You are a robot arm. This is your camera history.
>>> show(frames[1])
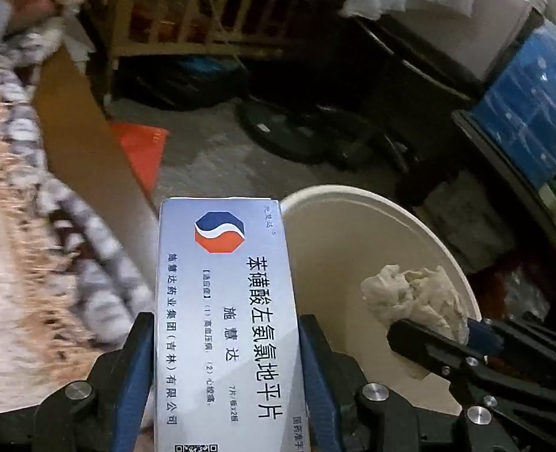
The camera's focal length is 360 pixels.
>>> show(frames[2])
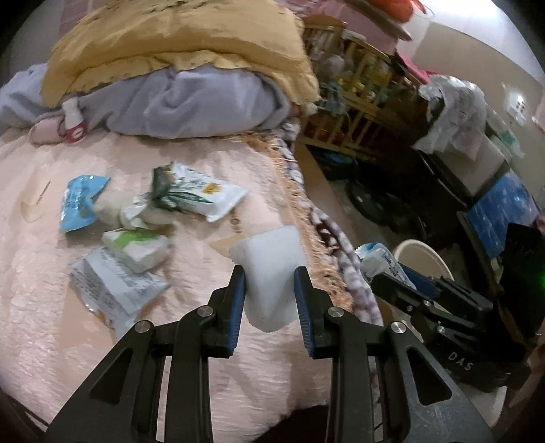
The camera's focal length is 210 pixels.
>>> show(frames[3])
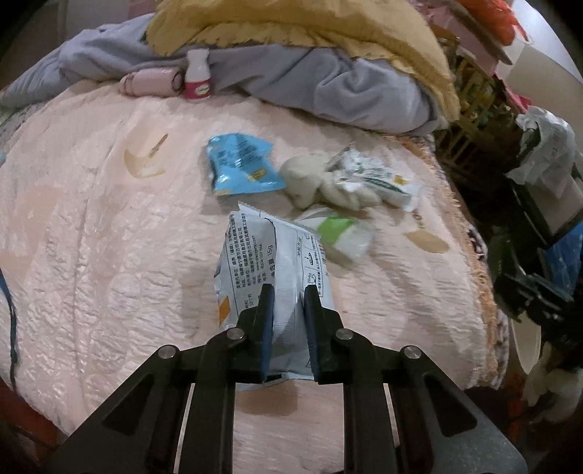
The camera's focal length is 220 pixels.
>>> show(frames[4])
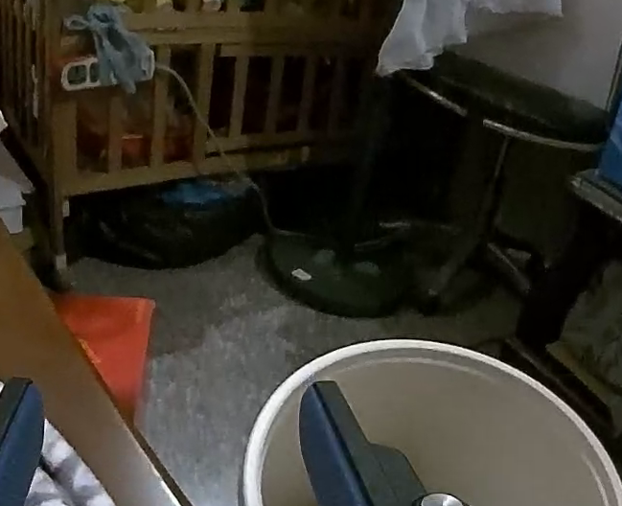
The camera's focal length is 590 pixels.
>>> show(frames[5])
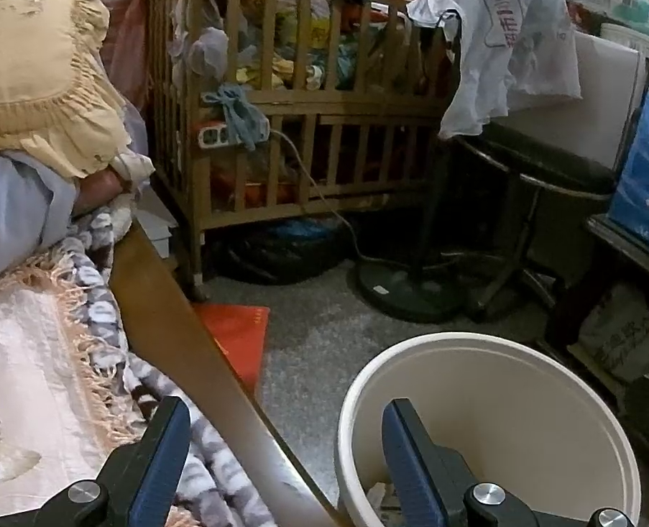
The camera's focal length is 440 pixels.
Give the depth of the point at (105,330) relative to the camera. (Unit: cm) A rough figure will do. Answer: 34
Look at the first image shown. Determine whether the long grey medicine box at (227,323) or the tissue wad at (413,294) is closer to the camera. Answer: long grey medicine box
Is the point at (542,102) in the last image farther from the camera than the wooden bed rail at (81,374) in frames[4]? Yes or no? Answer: yes
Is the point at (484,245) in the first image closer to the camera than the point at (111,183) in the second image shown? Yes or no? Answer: no
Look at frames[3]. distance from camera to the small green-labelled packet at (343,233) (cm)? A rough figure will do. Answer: 21
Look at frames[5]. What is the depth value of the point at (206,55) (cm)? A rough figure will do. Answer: 83
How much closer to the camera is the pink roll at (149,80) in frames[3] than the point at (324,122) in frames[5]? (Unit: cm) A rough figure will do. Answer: 81
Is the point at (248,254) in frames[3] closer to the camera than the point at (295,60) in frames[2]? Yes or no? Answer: yes
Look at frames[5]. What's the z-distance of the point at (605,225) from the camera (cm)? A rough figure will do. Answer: 83
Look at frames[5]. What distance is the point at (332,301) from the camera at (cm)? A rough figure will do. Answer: 123
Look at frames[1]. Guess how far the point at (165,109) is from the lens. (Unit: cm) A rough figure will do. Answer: 107
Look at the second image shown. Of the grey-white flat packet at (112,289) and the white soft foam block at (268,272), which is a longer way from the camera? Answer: grey-white flat packet
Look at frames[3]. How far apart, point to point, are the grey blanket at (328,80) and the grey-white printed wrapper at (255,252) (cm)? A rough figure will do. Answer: 30
